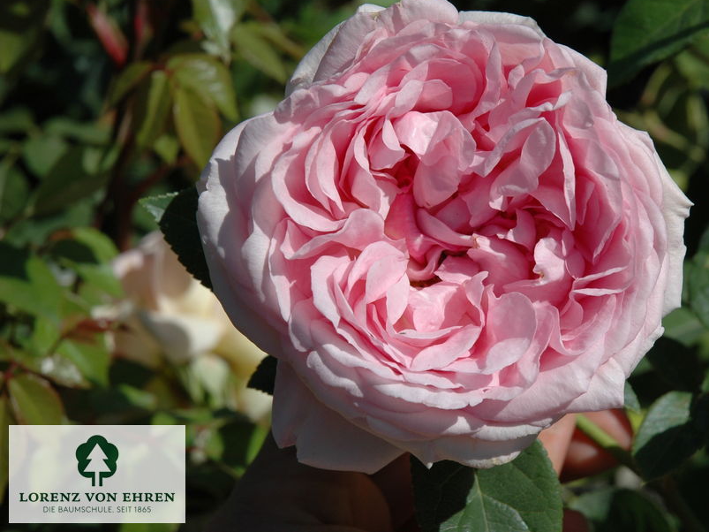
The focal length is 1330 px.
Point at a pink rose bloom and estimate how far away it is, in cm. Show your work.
Location: (441, 238)
Opposite edges: (234, 317), (657, 158)
Apparent span = sqrt((657 - 234)^2 + (317 - 158)^2) = 452 px
Real span: about 9.6 cm
Depth = focal length * real span / apparent span = 1330 * 9.6 / 452 = 28.2 cm
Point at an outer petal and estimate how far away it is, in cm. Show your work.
Location: (228, 242)
Opposite edges: (214, 150), (264, 351)
Apparent span = sqrt((264 - 214)^2 + (351 - 150)^2) = 207 px
Real span: about 4.4 cm
Depth = focal length * real span / apparent span = 1330 * 4.4 / 207 = 28.3 cm
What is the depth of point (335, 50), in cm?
28.3
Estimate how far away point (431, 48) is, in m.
0.280
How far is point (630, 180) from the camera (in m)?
0.282
